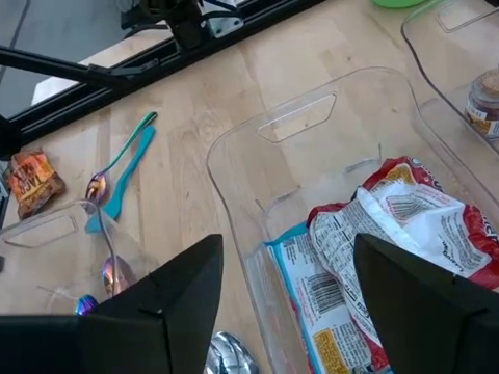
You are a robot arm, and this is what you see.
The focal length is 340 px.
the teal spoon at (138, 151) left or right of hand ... left
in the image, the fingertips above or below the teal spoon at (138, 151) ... below
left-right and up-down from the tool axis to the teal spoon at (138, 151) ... 17.4 cm to the left, then 6.0 cm down
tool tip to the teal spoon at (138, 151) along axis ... 36.2 cm
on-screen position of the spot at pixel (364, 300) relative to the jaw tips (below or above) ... below
